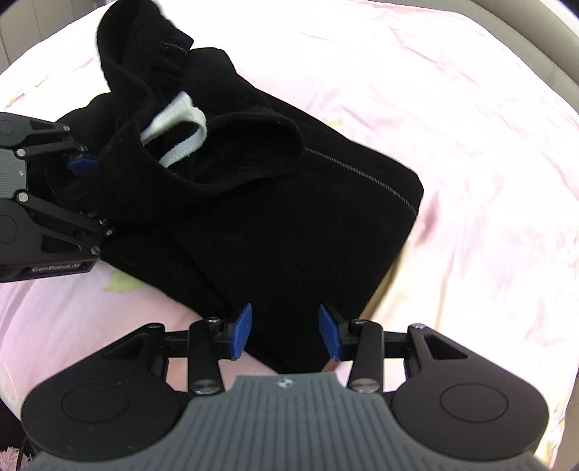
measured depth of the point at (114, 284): 187 millimetres
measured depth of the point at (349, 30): 476 millimetres
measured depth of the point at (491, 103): 424 millimetres
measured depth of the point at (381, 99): 351 millimetres
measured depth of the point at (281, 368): 170 millimetres
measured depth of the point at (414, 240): 244 millimetres
